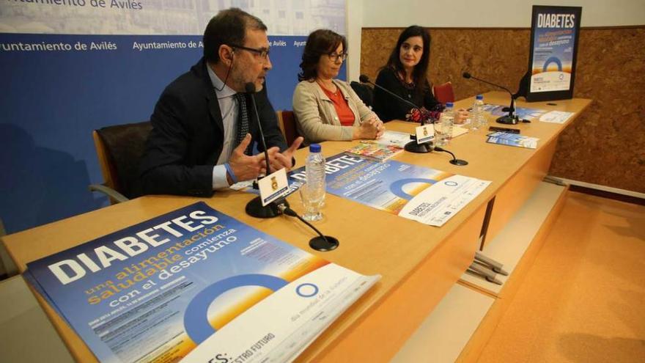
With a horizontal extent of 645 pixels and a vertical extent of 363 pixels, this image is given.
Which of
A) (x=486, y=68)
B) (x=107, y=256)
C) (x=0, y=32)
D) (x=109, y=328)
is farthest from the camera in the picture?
(x=486, y=68)

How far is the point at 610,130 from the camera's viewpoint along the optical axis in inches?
118

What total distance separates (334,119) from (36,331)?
164 centimetres

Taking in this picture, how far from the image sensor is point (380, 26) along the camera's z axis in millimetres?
3980

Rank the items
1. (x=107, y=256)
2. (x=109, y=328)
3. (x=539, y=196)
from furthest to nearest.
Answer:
(x=539, y=196) → (x=107, y=256) → (x=109, y=328)

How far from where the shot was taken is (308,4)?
3.32 metres

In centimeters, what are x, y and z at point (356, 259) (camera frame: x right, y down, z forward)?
(8, 18, 84)

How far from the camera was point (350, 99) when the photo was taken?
2252 millimetres

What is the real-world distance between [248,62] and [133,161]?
2.11 feet

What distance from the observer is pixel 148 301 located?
27.5 inches

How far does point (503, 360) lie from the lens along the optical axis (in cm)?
153

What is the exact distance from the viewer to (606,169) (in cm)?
309

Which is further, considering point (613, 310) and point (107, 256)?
point (613, 310)

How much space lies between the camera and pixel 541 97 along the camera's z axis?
2.81 m

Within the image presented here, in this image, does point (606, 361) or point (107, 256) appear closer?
point (107, 256)

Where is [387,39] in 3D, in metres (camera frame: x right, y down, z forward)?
(0.70, -1.52, 3.95)

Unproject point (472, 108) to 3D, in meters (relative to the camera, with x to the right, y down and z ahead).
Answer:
(1.03, -0.50, 2.52)

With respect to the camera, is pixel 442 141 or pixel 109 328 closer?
pixel 109 328

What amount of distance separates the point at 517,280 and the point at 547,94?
66.3 inches

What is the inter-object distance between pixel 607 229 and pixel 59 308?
3149 millimetres

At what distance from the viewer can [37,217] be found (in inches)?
81.4

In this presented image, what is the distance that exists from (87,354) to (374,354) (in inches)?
22.8

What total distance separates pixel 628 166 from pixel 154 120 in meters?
3.53
